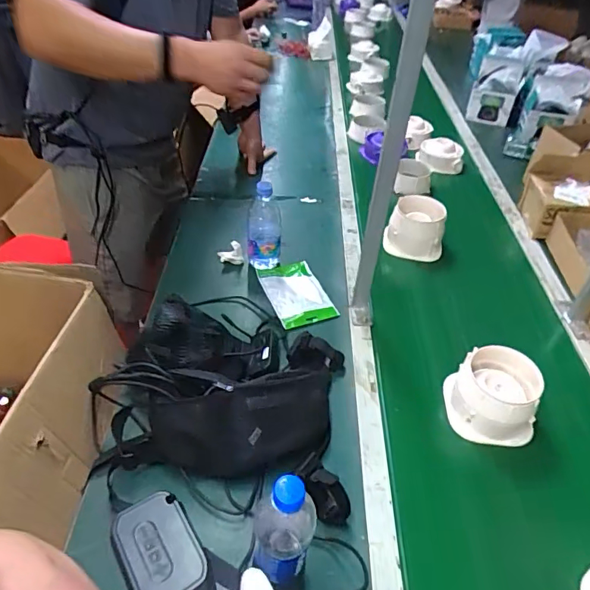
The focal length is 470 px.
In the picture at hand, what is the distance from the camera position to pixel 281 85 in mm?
1722

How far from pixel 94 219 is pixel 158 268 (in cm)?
19.3

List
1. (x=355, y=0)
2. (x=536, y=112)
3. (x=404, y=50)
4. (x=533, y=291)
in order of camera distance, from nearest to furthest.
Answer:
1. (x=404, y=50)
2. (x=533, y=291)
3. (x=536, y=112)
4. (x=355, y=0)

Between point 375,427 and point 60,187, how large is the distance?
3.060 feet

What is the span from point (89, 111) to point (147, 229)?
298mm

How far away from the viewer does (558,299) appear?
0.963m

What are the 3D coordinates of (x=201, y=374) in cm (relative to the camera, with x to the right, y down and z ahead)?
(-13.2, 11.3, 66.2)

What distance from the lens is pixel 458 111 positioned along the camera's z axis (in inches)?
64.07

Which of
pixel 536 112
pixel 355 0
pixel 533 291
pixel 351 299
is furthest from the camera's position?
pixel 355 0

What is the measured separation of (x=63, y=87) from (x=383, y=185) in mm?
731

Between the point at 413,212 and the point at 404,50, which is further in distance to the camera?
the point at 413,212

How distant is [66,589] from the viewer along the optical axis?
0.288 m

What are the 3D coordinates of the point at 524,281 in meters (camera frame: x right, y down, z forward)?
(0.584, -0.036, 1.192)

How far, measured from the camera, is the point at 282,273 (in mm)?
992

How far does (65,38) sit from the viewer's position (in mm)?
731

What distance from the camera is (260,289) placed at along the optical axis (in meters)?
0.964

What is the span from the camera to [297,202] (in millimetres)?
1182

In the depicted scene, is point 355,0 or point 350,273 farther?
point 355,0

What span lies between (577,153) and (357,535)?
1000 millimetres

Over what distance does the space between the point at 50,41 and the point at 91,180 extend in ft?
1.163

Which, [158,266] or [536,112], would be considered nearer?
[158,266]

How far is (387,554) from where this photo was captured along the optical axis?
0.614m

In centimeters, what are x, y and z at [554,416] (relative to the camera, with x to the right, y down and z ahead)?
(48.1, 22.5, 87.0)
